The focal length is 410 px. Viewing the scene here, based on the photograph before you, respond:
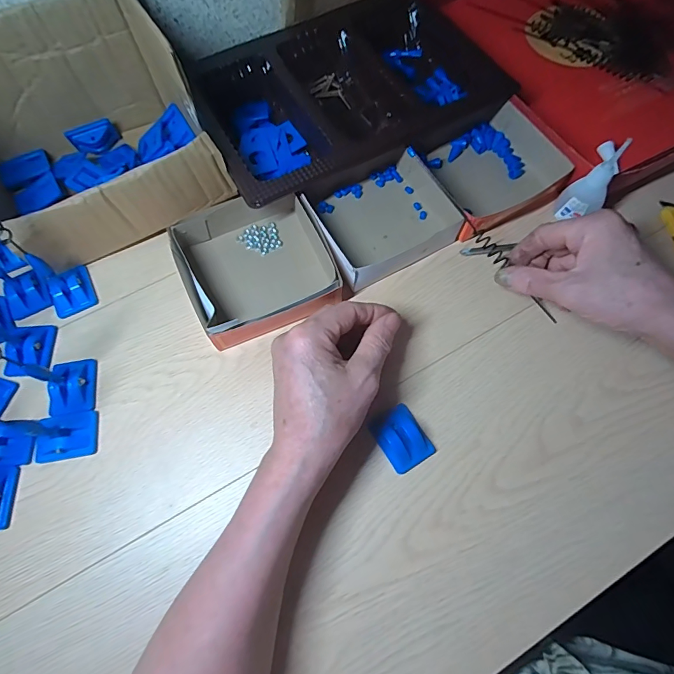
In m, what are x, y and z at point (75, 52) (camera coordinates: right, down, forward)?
(-0.237, -0.258, 0.369)

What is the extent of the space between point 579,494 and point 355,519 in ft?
0.55

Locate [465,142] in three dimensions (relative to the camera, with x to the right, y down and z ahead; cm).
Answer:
(13.3, -20.2, 42.2)

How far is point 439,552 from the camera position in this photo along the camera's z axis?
0.961 feet

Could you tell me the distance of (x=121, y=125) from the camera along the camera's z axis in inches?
17.09

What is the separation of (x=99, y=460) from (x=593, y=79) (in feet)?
2.07

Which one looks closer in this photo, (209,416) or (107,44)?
(209,416)

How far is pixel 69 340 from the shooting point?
14.13 inches

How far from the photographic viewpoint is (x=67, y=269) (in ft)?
1.23

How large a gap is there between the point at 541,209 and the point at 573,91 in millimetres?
170

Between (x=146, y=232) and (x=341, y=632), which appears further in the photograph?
(x=146, y=232)

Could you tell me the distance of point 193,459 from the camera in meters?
0.32

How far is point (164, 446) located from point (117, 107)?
1.147ft

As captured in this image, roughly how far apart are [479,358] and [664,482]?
0.16m

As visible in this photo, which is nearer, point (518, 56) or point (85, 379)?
point (85, 379)

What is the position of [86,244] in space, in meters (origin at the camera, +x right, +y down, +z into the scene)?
(-0.227, -0.084, 0.370)

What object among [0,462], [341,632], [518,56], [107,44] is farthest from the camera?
[518,56]

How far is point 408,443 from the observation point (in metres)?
0.31

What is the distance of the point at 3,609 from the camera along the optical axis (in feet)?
0.93

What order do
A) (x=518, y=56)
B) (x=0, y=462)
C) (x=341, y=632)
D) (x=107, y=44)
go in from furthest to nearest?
(x=518, y=56)
(x=107, y=44)
(x=0, y=462)
(x=341, y=632)

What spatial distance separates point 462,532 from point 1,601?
329 millimetres

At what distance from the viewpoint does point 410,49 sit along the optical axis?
0.48m

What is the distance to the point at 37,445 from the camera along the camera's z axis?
1.044 feet
